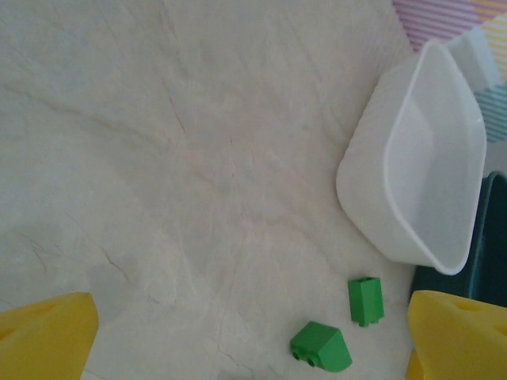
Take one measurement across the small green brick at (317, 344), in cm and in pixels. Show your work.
Physical size ≈ 4.5 cm
Edges: (294, 338), (349, 354)
Size in pixels = √((349 - 294)² + (354 - 338)²) = 57 px
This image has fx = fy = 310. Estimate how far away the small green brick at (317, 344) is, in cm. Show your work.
Depth = focal length · physical size / size in pixels = 310 · 4.5 / 57 = 24.5 cm
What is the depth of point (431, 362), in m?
0.083
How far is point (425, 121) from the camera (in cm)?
41.9
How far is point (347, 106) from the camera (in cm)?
34.3
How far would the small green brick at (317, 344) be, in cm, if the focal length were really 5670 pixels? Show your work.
Depth = focal length · physical size / size in pixels = 5670 · 4.5 / 57 = 447.6 cm
